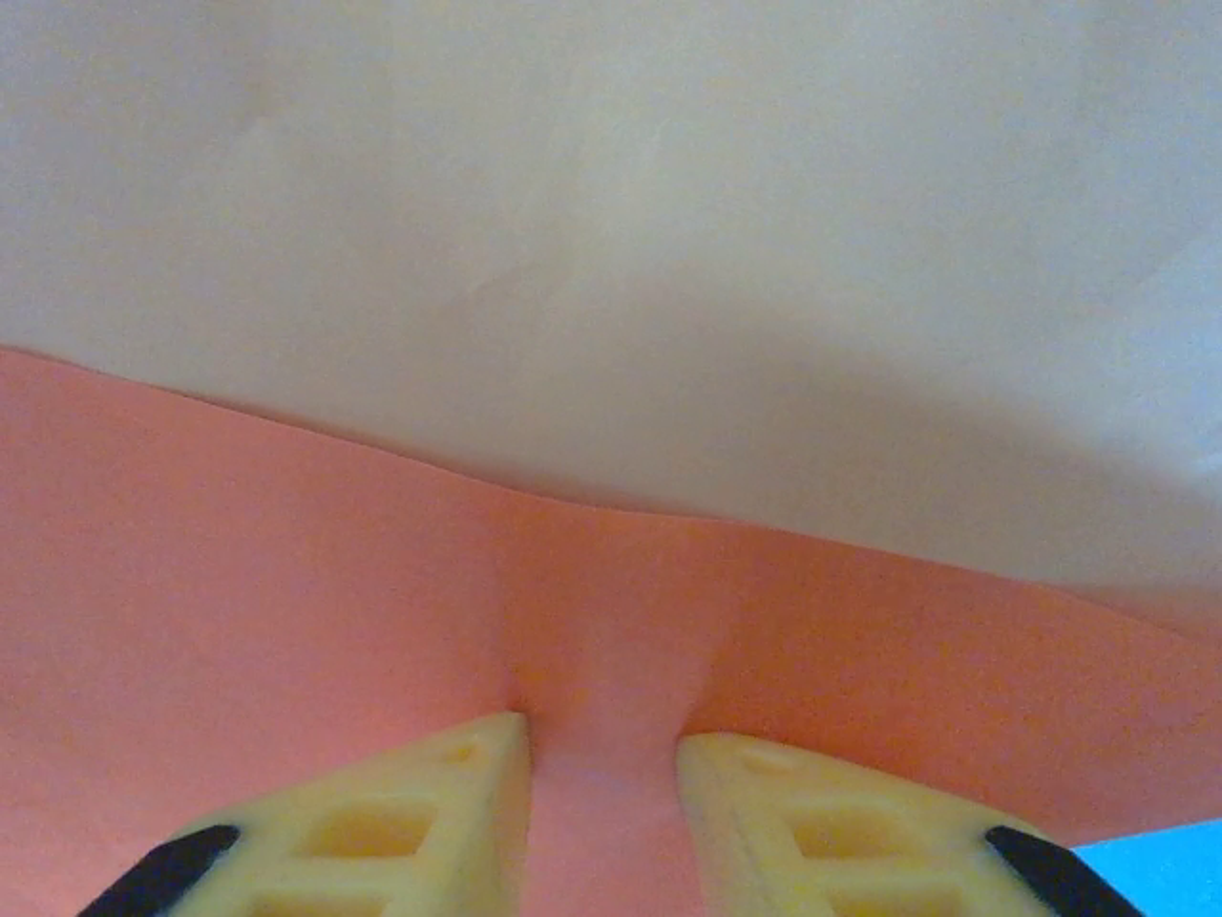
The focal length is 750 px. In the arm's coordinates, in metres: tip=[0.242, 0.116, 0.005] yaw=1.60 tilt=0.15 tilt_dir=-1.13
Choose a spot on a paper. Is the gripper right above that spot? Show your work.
Paper: pixel (249, 602)
Going straight down, the gripper lands at: (615, 754)
Gap right in the image: about -0.038 m
Gap up in the image: about 0.025 m
Image right, in the arm's axes = (cos(yaw), sin(yaw)) = (cos(1.60), sin(1.60)) = (-0.029, 1.000)
Image up, in the arm's axes = (-sin(yaw), cos(yaw)) = (-1.000, -0.029)
Move = gap right * image right + gap up * image up = -0.038 * (-0.029, 1.000) + 0.025 * (-1.000, -0.029) = (-0.024, -0.039) m
Target = tip + move = (0.242, 0.116) + (-0.024, -0.039) = (0.218, 0.077) m
Distance to move = sqrt((-0.024)^2 + (-0.039)^2) = 0.046 m
Lined up (within 0.02 m)? 0.046 >= 0.02, so no
